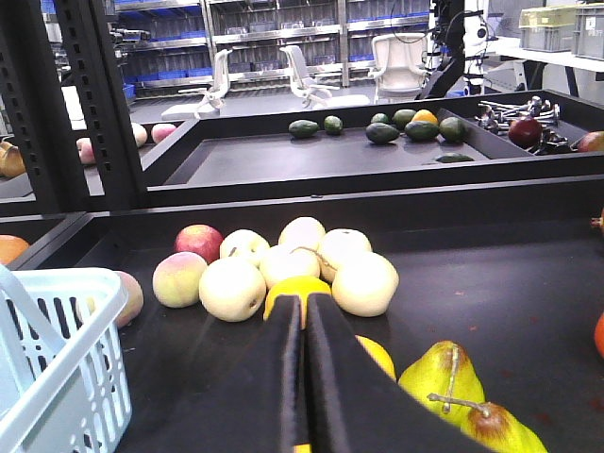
Does pixel x=235, y=149 or pixel x=309, y=302 sit farther from the camera?
=> Pixel x=235, y=149 is the farther one.
Ranking pixel x=457, y=191 and pixel x=217, y=125 by distance from the camera, which comes out farther?
=> Pixel x=217, y=125 is the more distant one.
What's the camera depth reading for pixel x=319, y=265, in mm? No need to be exact.
=> I'd estimate 657 millimetres.
